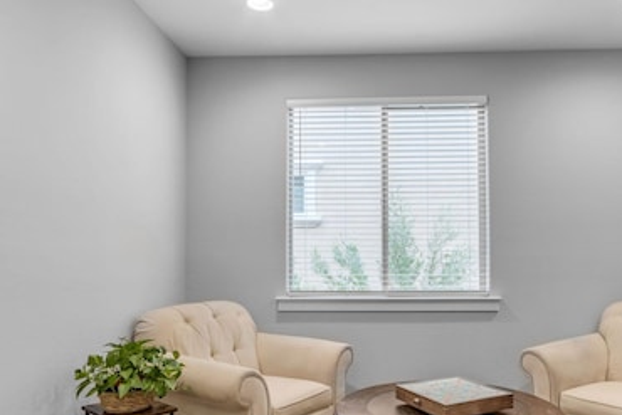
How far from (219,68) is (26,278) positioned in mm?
2236

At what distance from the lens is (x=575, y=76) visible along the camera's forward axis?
355 cm

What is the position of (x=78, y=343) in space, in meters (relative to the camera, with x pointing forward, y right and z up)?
(2.49, -1.09, -0.65)

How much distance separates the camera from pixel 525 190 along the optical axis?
11.6 ft

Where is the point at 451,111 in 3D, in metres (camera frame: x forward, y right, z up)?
(3.70, 1.03, 0.69)

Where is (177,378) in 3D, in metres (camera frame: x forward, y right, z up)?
(2.44, -0.63, -0.82)

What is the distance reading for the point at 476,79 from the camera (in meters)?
3.66

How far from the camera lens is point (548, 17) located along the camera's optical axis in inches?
123

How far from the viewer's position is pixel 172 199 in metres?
3.62

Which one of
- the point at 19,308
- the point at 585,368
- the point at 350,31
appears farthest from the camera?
the point at 350,31

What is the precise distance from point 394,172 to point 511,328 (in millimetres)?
1392

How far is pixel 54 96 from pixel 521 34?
2.77m

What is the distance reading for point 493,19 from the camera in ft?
10.4

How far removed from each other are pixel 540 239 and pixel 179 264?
2.56 metres

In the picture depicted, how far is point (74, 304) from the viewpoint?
2.48m

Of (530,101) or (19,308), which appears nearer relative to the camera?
(19,308)

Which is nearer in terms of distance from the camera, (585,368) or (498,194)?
(585,368)

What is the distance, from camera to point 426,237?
363 centimetres

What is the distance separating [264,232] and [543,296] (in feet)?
6.69

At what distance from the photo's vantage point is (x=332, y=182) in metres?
3.77

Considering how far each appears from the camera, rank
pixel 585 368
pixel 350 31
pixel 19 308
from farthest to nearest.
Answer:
pixel 350 31, pixel 585 368, pixel 19 308

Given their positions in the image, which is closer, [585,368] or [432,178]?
[585,368]

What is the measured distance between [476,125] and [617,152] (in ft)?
3.29
